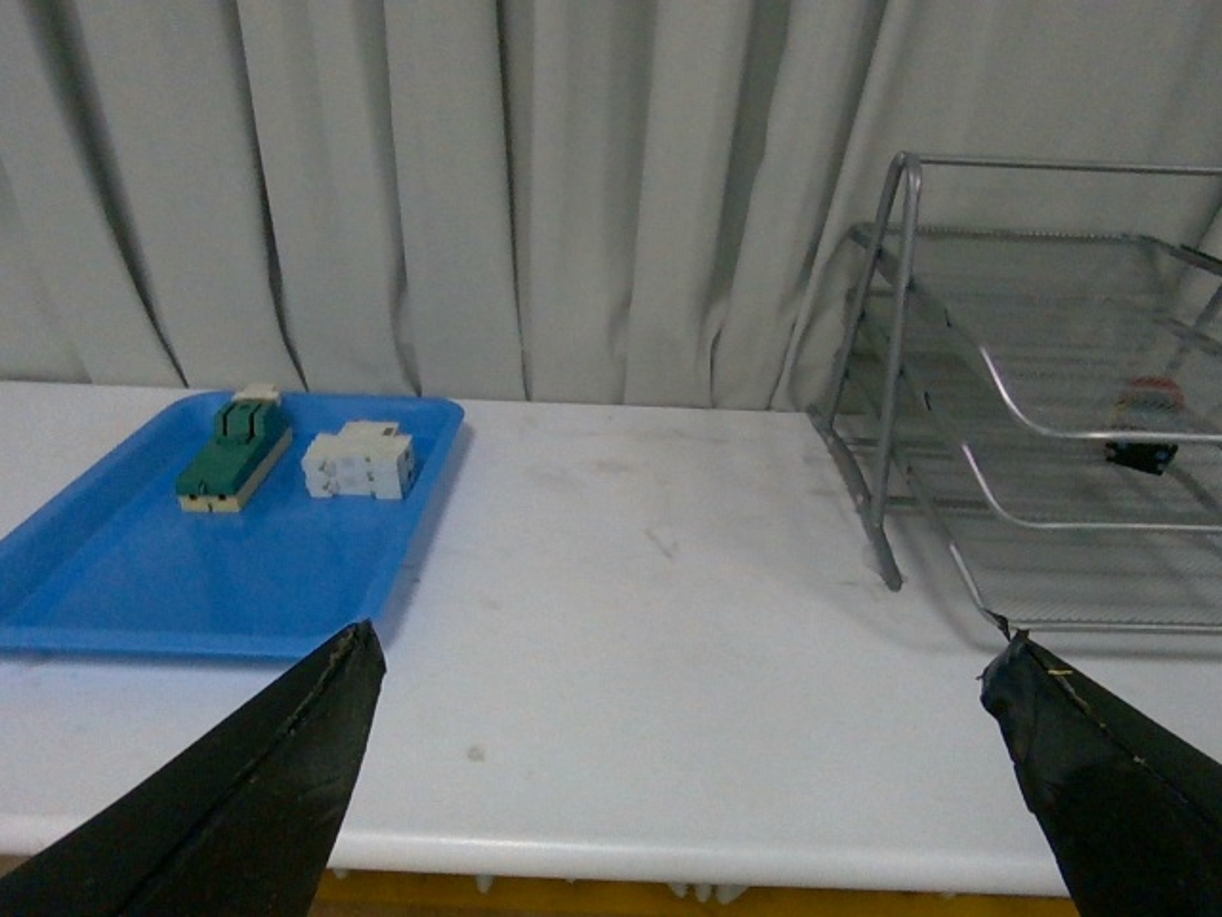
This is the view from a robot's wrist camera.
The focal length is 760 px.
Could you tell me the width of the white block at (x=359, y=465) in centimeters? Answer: It's about 8.2 cm across.
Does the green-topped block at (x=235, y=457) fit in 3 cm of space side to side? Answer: no
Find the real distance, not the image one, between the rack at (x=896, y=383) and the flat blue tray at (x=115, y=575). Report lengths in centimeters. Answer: Roughly 55.4 cm.
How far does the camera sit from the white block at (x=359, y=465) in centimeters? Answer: Around 58.6 cm.
